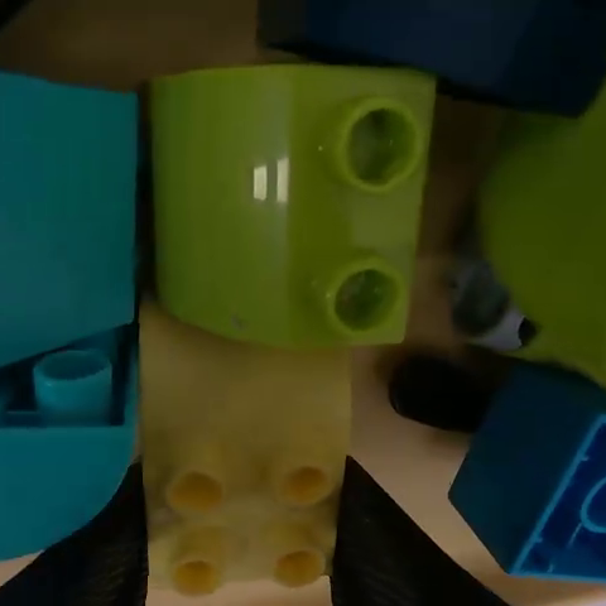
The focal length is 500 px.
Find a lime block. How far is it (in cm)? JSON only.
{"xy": [285, 203], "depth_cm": 5.2}
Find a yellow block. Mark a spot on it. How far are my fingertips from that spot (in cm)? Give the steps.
Where the fingertips would meet: at (241, 486), depth ≈ 9.5 cm
Yellow block: at (248, 409), depth ≈ 7.2 cm
Forward = object depth − fingertip depth = 7.2 − 9.5 = -2.3 cm
Right of the fingertips ≈ 0.1 cm
Down from the fingertips ≈ -2.0 cm
Straight-line distance = √(forward² + right² + down²) = √((-2.3)² + 0.1² + (-2.0)²) = 3.0 cm
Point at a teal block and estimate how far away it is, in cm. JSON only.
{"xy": [15, 215], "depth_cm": 5.2}
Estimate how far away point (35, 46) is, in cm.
6.9
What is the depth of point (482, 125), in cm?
8.3
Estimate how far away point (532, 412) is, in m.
0.082
